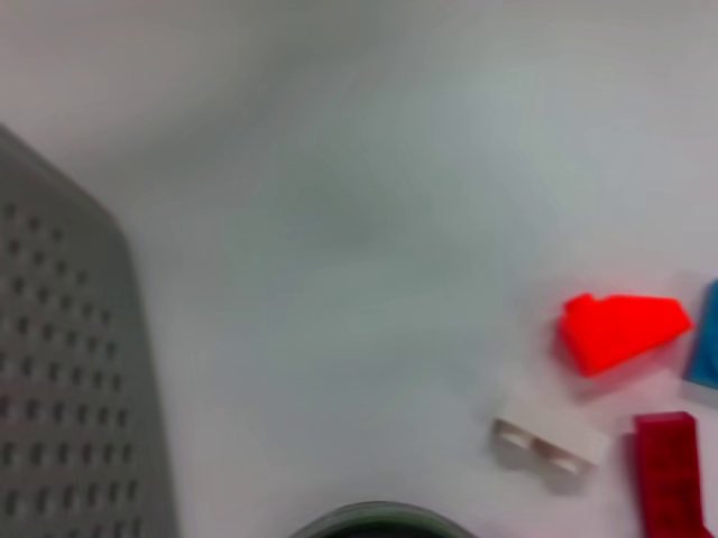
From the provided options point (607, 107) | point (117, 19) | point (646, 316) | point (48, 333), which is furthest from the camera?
point (117, 19)

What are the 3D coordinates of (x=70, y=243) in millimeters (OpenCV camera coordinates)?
(-80, -9, 197)

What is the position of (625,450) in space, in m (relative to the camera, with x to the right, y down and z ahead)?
(0.082, 0.053, 0.207)

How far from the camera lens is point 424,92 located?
24.5cm

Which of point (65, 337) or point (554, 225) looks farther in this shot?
point (554, 225)

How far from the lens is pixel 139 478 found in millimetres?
196

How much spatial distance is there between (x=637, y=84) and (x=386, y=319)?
11.6cm

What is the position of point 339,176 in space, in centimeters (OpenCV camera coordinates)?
(-0.4, -3.5, 24.3)

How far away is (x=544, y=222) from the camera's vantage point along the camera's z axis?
0.745 ft

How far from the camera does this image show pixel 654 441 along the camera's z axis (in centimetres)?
19.7

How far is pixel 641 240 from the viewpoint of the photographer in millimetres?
221

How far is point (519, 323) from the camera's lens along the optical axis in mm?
221

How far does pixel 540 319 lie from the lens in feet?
0.721

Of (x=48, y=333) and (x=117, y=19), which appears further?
(x=117, y=19)

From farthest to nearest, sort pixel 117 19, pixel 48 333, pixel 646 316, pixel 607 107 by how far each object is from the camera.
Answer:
pixel 117 19 > pixel 607 107 > pixel 646 316 > pixel 48 333

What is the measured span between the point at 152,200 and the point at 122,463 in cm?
10.3

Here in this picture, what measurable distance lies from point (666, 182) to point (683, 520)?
10.4 centimetres

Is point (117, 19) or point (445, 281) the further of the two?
point (117, 19)

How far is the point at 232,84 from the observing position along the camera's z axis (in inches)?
10.22

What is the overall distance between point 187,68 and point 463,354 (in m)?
0.151

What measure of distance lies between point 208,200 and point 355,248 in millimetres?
58

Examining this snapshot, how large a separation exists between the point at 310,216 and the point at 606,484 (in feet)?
0.421

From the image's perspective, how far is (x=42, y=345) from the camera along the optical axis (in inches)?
6.58
